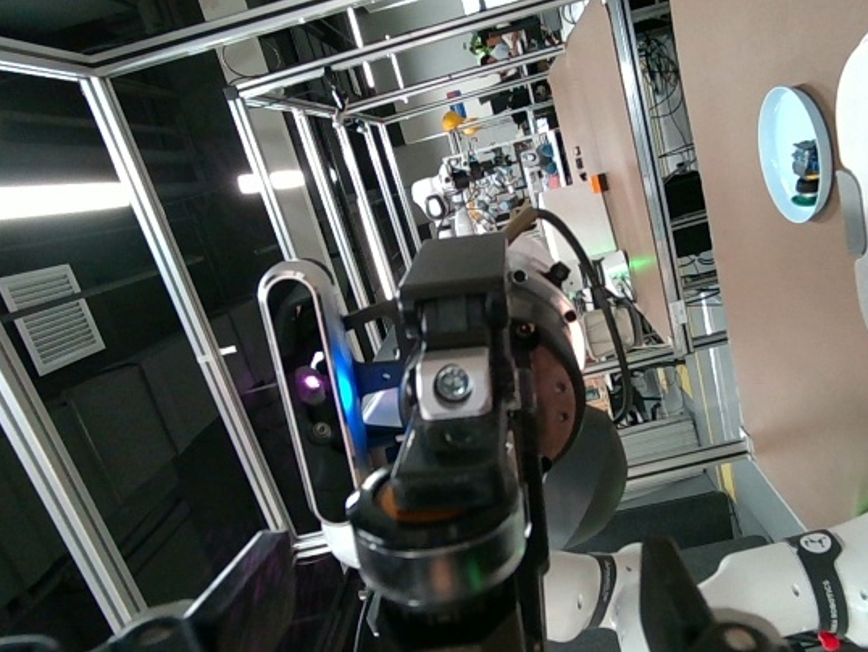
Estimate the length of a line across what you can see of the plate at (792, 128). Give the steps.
Real size ≈ 17.7 cm
Opposite edges: (788, 88), (802, 221)
Size in the image = √((802 − 788)² + (221 − 88)²) = 134 px
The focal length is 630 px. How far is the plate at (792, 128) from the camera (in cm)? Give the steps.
Distance from the camera = focal length × real size ÷ size in the image = 630 × 17.7 ÷ 134 = 83.2 cm
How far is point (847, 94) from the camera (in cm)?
41.2
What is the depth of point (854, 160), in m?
0.425
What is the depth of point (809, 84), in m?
0.777
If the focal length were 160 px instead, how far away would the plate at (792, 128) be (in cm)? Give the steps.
Distance from the camera = focal length × real size ÷ size in the image = 160 × 17.7 ÷ 134 = 21.1 cm
